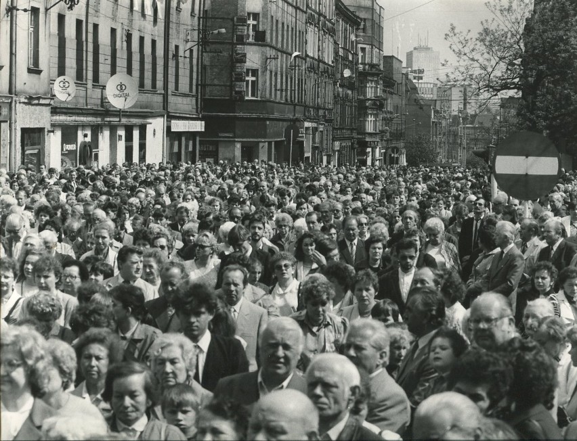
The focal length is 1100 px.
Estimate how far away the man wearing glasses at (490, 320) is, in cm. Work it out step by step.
Edges: (493, 292), (493, 347)
Real size ≈ 34.7 cm
Size in the image = 347 - 292 = 55 px
Depth = focal length · real size / size in the image = 1100 · 34.7 / 55 = 694.0 cm
